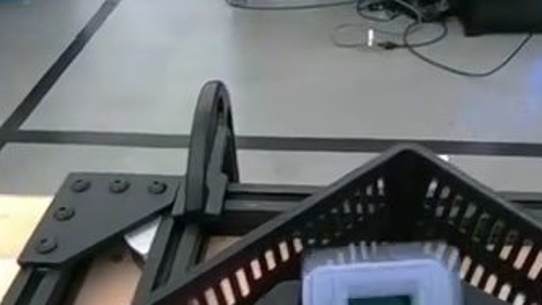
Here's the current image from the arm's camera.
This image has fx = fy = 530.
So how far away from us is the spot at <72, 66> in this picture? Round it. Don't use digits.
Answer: two hundred twenty centimetres
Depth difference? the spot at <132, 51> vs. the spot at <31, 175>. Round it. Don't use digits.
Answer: fifty-eight centimetres
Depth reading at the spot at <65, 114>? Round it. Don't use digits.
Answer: one hundred ninety-three centimetres
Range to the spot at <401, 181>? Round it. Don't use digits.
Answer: twenty-four centimetres
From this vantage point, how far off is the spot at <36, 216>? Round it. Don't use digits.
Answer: twenty-nine centimetres
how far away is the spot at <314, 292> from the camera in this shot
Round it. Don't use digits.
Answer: nine centimetres
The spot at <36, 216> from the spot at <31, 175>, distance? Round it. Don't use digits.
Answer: one hundred fifty-one centimetres
